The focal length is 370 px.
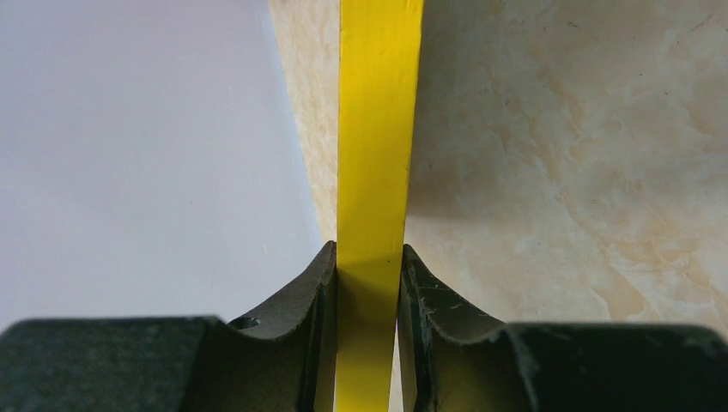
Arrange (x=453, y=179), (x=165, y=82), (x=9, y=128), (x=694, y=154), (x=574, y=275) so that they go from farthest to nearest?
(x=165, y=82), (x=9, y=128), (x=453, y=179), (x=574, y=275), (x=694, y=154)

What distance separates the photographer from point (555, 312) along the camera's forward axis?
29.9cm

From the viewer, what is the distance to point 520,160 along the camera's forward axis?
300 millimetres

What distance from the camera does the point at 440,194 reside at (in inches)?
15.07

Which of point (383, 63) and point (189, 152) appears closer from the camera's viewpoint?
point (383, 63)

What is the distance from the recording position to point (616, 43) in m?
0.229

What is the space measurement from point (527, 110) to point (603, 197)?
0.086 m

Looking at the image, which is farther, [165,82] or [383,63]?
[165,82]

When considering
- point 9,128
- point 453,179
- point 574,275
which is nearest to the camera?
point 574,275

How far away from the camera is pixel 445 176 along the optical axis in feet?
1.220

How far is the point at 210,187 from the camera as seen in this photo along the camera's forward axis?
0.591 m

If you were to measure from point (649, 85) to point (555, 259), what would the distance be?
137mm

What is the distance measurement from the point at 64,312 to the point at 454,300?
58.3 centimetres

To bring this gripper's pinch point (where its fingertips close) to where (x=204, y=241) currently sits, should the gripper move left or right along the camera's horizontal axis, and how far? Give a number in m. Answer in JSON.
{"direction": "left", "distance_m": 0.258}

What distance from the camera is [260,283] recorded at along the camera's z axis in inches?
24.12

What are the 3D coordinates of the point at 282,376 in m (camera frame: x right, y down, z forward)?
(-0.012, 0.023, 0.050)

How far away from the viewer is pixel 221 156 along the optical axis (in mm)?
604

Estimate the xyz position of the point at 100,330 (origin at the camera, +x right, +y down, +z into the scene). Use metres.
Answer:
(-0.024, 0.011, 0.033)

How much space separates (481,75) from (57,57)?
0.566 metres

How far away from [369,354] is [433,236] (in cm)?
28.4

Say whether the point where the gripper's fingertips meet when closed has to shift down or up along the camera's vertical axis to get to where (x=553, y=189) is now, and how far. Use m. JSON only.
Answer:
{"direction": "up", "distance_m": 0.032}

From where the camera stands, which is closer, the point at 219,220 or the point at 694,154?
the point at 694,154

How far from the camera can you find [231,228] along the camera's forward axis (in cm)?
59.9

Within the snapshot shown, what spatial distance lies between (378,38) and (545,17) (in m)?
0.233

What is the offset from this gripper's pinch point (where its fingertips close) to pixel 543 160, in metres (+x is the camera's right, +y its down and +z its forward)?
(0.134, -0.055, 0.135)

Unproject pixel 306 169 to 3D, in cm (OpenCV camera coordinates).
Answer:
(-10.9, -6.3, 64.0)

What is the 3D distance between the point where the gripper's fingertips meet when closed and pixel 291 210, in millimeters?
526
